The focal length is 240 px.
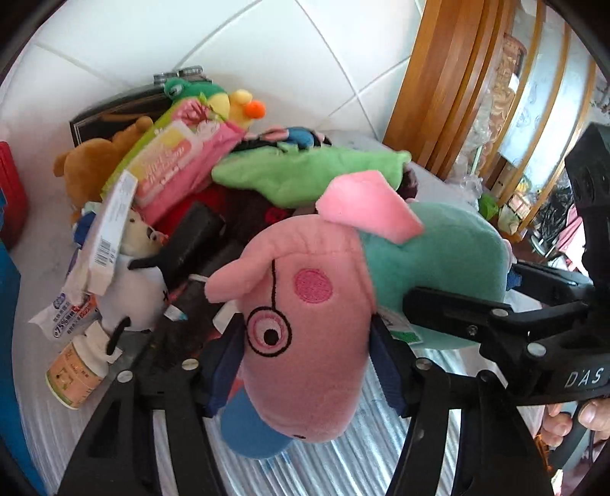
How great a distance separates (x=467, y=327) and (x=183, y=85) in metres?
0.40

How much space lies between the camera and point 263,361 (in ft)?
0.33

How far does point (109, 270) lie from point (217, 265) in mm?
85

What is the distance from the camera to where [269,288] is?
10.8cm

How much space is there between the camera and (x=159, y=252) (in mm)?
168

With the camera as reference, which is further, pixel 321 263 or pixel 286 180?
pixel 286 180

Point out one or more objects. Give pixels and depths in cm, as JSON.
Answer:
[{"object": "pig toy", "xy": [305, 343], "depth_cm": 9.9}]

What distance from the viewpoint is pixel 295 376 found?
9.7 cm

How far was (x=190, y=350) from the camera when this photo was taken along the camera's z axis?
139mm

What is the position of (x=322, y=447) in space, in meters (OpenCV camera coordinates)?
(0.016, 0.175, 0.163)

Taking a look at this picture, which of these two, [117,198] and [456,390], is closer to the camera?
[456,390]

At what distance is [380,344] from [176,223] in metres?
0.20

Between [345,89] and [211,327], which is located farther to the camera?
[345,89]

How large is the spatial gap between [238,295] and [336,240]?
2.14 inches

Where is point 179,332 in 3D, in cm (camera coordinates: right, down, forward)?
(-8.7, 5.1, 13.9)

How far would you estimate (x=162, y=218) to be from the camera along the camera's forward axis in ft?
0.65

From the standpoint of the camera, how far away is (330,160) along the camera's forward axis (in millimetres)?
189

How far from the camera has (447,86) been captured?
519 mm
